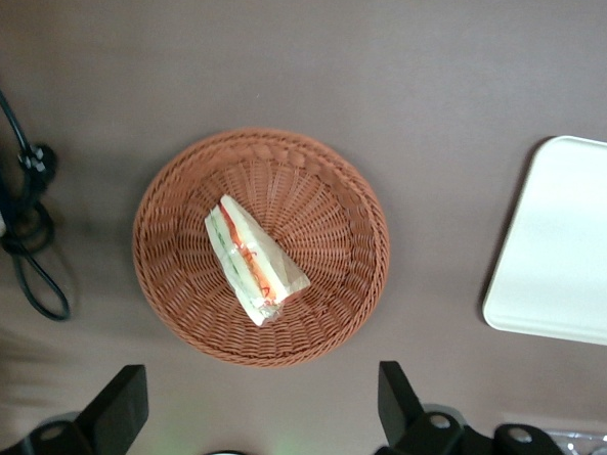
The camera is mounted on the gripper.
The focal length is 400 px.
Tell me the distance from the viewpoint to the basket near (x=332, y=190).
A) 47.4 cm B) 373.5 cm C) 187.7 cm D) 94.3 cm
A) 47.4 cm
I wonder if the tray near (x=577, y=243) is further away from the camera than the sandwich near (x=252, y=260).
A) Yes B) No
A) Yes
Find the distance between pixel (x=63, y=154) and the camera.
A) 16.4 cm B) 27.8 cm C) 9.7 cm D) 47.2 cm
D) 47.2 cm
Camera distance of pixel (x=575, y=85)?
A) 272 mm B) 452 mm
B) 452 mm
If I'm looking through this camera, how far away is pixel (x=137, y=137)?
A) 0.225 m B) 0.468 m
B) 0.468 m
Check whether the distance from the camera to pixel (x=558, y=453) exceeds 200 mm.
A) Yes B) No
B) No
